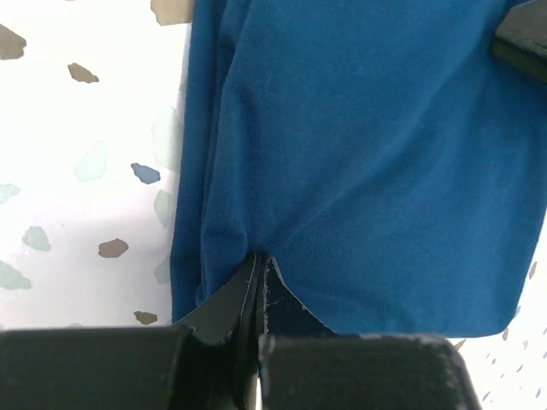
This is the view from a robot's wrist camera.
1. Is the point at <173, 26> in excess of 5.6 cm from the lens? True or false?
true
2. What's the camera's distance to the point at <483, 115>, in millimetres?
I'd estimate 184 mm.
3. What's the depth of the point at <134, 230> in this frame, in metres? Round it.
Close to 0.13 m.
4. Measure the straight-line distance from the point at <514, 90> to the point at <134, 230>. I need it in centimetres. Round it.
Looks like 21 cm.
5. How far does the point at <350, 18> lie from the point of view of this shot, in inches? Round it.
Approximately 5 in.
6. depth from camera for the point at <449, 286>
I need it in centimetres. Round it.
Approximately 21 cm.
